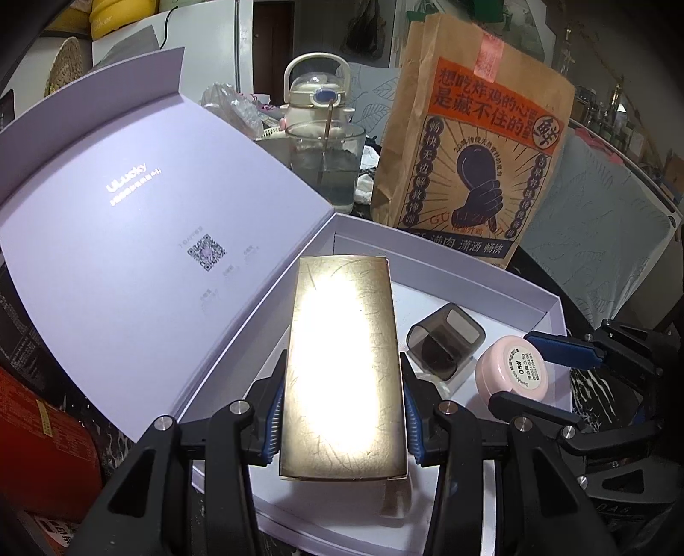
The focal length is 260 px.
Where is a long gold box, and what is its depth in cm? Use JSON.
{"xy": [344, 368], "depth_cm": 9.3}
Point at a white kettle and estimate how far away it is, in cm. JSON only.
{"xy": [316, 94], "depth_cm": 26.2}
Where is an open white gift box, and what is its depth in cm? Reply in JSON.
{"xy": [530, 295], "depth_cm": 18.6}
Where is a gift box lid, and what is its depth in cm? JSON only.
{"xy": [141, 240], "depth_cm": 12.0}
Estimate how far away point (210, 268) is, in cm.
14.0
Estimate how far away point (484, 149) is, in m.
0.164
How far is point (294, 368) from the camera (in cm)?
9.3
